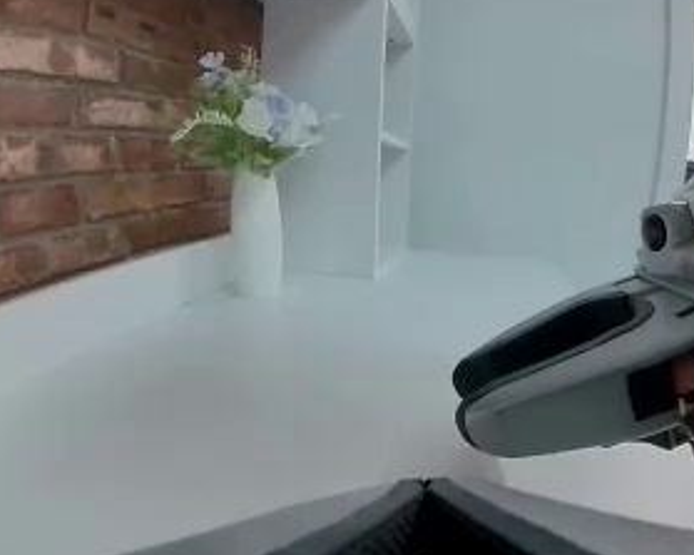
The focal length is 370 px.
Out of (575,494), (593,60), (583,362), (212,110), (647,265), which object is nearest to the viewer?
(583,362)

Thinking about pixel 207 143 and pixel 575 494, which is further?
pixel 207 143

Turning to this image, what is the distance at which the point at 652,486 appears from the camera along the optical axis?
183 millimetres

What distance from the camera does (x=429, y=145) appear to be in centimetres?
112.0

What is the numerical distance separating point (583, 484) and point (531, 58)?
118.6 centimetres

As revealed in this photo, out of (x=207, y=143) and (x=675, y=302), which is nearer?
(x=675, y=302)

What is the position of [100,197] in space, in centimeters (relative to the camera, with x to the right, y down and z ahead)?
(-33.9, -11.0, 48.4)

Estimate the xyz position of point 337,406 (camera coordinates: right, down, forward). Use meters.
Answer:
(-0.010, 0.109, 0.308)

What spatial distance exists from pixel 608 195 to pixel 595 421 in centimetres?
119.9

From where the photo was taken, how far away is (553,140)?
1007mm

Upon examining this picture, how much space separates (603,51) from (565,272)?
2.391ft

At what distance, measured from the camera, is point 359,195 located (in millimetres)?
650

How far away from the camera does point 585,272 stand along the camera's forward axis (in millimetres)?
1073

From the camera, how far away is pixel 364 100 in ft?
2.00

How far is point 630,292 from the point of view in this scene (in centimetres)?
14.2

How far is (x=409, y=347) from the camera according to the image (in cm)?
41.4

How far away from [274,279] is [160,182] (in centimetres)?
24.4

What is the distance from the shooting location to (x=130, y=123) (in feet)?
1.68

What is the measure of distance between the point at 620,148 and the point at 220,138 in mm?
1137

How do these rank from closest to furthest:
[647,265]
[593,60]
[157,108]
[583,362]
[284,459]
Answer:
[583,362] → [647,265] → [284,459] → [157,108] → [593,60]

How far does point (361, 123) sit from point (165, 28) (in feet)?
1.17

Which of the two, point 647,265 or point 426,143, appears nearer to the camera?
point 647,265

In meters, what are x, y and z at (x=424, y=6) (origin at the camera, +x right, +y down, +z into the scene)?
(0.209, -0.851, 1.018)
